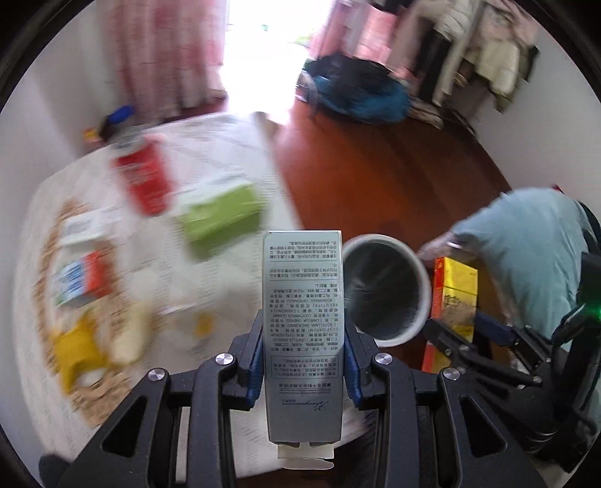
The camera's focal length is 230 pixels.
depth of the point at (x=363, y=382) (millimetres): 68
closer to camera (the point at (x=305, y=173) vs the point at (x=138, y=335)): point at (x=138, y=335)
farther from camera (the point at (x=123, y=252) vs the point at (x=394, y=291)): point at (x=394, y=291)
